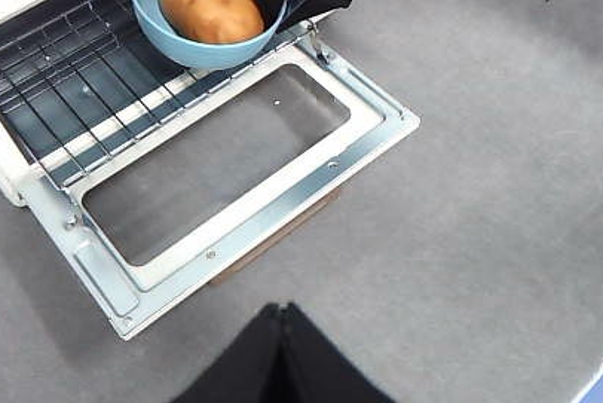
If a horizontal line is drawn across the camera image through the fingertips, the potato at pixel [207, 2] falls above it.
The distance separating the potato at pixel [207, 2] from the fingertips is 43.1 centimeters.
